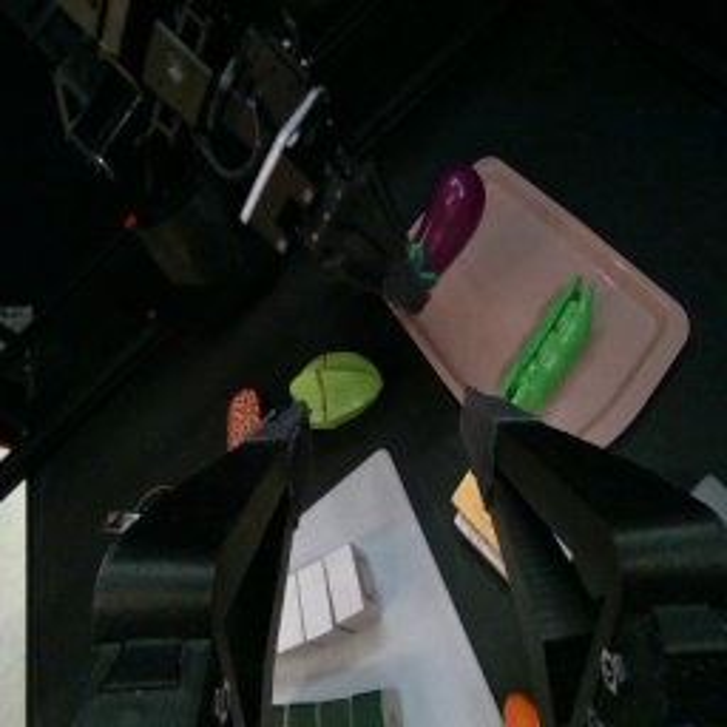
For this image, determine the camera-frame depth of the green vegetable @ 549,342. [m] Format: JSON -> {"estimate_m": 0.320}
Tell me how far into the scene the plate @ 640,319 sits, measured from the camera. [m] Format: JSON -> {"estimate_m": 0.320}
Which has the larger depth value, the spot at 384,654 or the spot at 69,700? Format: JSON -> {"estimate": "spot at 69,700"}
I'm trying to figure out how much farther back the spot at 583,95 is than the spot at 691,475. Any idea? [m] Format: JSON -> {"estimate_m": 0.149}
